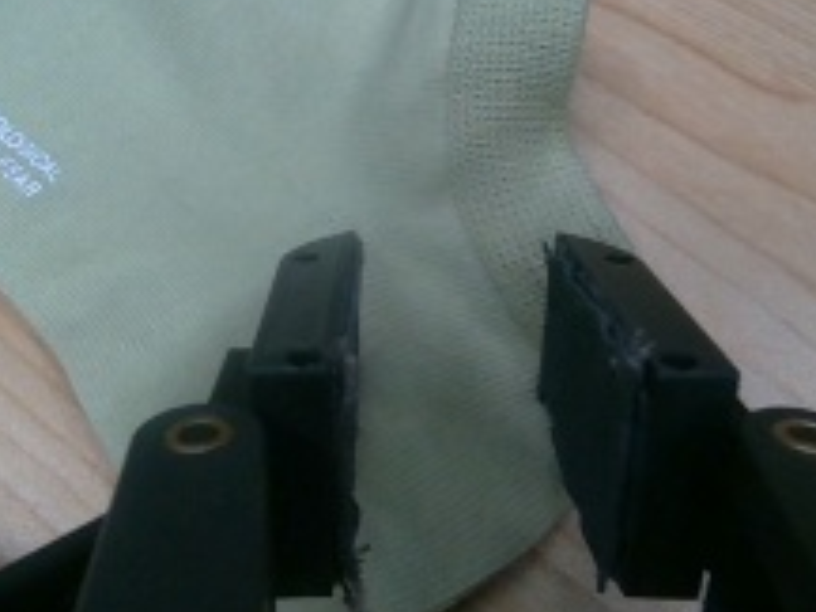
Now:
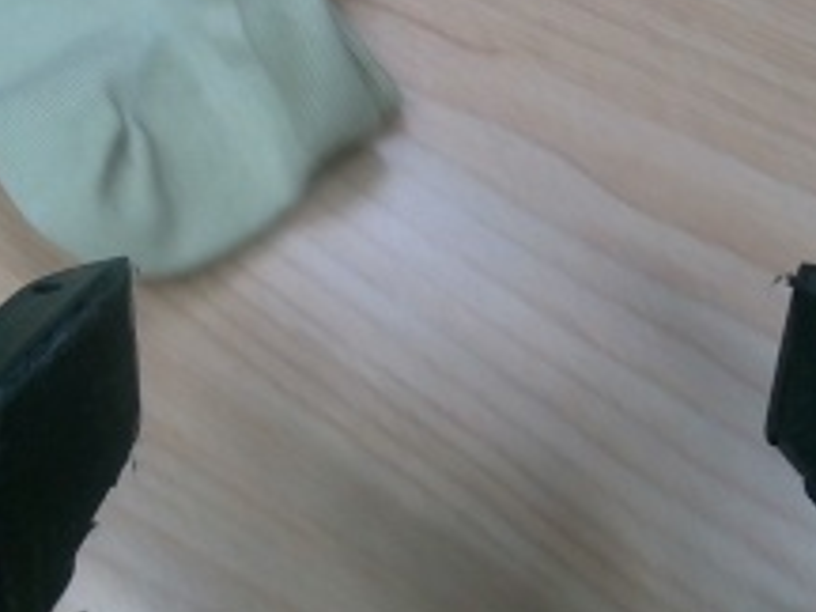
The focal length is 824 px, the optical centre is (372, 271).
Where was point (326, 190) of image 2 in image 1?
hidden
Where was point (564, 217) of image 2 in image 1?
out of view
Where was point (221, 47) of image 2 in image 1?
[451, 57]
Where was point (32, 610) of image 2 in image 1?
on the gripper
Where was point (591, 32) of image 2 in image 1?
out of view
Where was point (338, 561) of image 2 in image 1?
out of view
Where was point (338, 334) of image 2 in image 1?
hidden
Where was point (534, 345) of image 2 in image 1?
out of view
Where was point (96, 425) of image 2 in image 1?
on the gripper
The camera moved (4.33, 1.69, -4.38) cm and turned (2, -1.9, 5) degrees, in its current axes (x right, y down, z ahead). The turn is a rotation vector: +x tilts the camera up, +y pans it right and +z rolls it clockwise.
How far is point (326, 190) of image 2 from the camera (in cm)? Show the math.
Same point in image 1: hidden, so can't triangulate
Depth by eye ≈ 16.1 cm
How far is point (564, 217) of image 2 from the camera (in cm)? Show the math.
Same point in image 1: out of view, so can't triangulate
Depth by eye ≈ 15.4 cm
